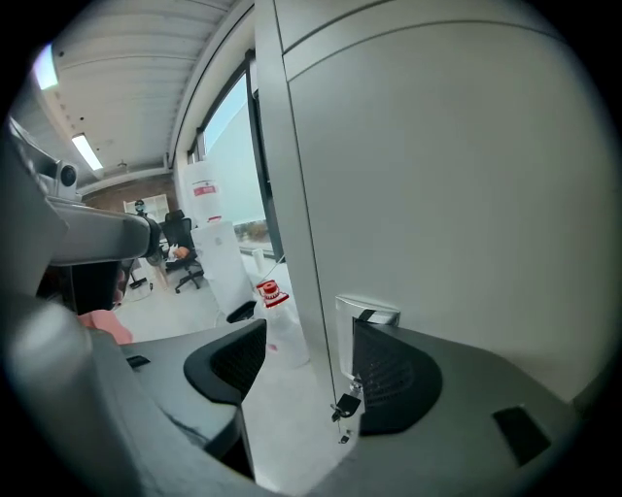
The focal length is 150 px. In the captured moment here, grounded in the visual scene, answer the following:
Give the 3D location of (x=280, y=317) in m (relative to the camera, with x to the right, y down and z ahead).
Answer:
(-0.134, 0.307, 0.596)

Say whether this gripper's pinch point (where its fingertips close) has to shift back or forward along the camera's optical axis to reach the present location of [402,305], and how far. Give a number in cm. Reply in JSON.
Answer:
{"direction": "back", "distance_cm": 3.2}

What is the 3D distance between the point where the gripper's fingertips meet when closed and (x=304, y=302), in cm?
1.4

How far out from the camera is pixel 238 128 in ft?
3.974

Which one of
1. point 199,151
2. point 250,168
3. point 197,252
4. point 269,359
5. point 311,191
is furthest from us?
point 199,151

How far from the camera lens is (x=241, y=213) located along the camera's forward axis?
5.376 ft

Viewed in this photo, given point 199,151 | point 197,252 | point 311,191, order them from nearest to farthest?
1. point 311,191
2. point 197,252
3. point 199,151

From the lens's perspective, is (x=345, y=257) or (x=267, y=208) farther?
(x=267, y=208)

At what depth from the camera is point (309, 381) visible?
59.8 cm

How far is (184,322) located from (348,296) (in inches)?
72.20

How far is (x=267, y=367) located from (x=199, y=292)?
1.612 meters

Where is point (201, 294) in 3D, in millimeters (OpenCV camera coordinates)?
(-1454, 626, 1639)

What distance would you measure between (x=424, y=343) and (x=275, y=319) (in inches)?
25.54

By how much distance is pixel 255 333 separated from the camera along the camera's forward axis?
0.069 meters

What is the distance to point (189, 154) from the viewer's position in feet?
7.454

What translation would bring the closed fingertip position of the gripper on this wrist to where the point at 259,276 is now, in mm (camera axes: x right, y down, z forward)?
(-414, 182, 1053)

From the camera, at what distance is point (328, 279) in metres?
0.097

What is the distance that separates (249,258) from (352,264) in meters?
1.644

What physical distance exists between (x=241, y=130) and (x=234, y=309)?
67.57 inches

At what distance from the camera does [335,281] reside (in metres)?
0.093

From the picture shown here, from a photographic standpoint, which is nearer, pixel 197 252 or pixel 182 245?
pixel 197 252

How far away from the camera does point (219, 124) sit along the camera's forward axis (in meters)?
1.426

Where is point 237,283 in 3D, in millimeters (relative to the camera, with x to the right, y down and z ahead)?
(-586, 290, 1082)

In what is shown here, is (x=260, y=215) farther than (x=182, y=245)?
No

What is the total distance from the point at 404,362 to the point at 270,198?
1.241 metres

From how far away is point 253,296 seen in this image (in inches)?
45.25

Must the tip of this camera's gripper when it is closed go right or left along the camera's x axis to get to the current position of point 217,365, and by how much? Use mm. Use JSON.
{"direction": "left", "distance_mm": 29}
